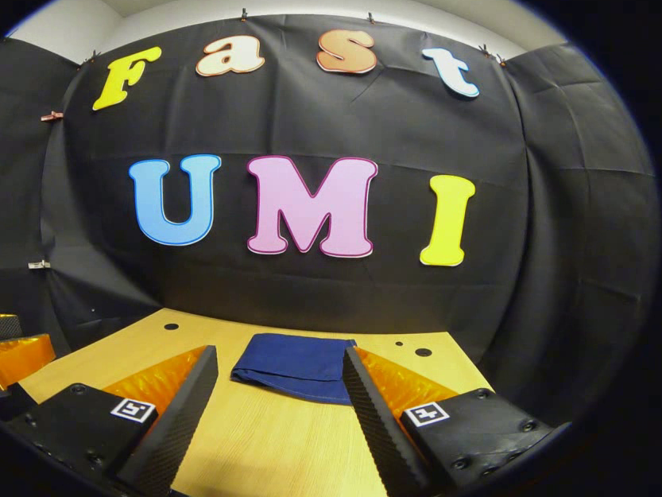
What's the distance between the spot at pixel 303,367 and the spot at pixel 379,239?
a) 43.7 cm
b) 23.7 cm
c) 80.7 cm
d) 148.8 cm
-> a
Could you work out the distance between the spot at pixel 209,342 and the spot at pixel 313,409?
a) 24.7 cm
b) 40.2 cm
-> b
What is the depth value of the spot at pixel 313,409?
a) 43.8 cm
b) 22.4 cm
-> a
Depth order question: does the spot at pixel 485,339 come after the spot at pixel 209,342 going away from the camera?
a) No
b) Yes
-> b
